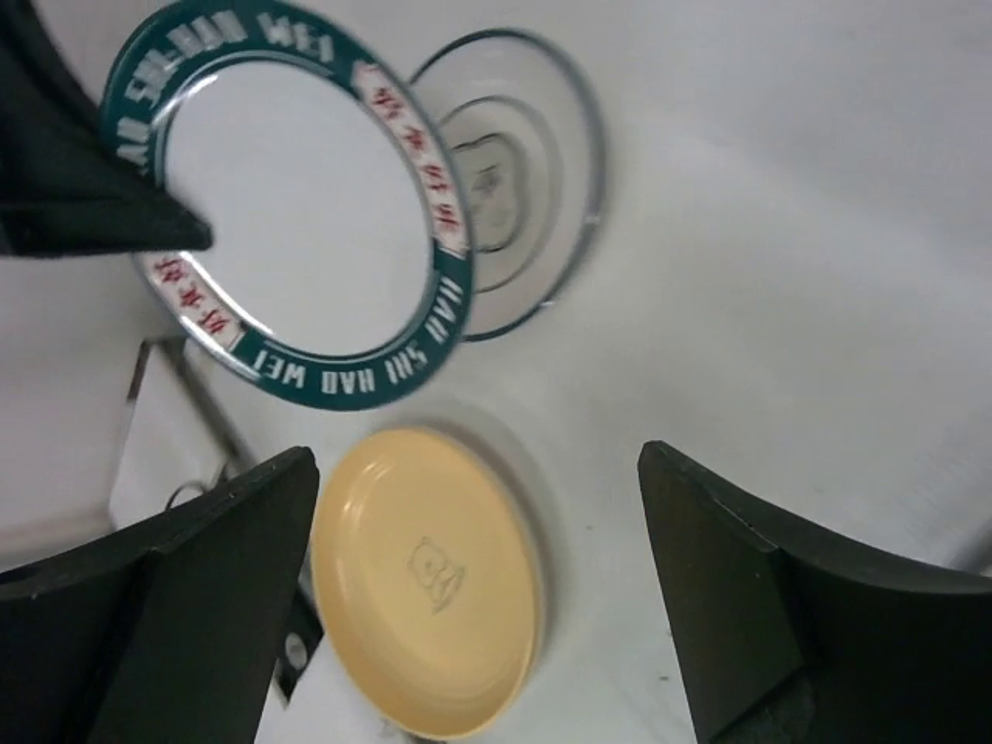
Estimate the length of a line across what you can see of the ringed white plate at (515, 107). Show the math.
True size ~ 17.0 cm
Opposite edges: (491, 29), (550, 302)
Apparent size = sqrt((550 - 491)**2 + (302 - 29)**2) = 279 px
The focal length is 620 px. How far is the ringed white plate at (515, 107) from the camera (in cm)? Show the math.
Depth = focal length * true size / apparent size = 620 * 17.0 / 279 = 37.8 cm
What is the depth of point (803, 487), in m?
0.276
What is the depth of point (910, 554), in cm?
25.2
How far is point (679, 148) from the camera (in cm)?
30.1
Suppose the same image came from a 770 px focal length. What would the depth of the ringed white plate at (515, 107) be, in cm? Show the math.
Depth = focal length * true size / apparent size = 770 * 17.0 / 279 = 46.9 cm
